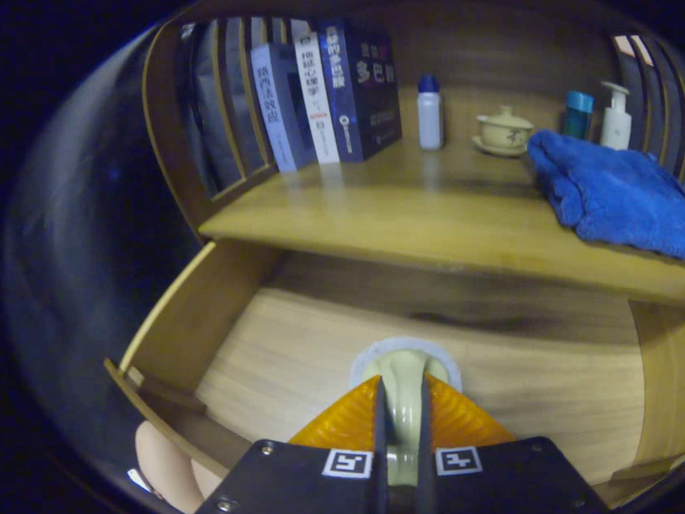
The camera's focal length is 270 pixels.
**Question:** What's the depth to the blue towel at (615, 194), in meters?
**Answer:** 0.111 m

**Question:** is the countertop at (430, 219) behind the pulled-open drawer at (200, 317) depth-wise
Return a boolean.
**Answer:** False

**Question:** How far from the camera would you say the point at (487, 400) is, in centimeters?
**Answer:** 17.2 cm

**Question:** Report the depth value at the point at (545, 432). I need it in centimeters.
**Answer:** 12.5 cm

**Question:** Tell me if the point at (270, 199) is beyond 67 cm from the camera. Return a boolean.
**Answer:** False

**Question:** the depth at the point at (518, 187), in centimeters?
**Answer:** 22.1 cm

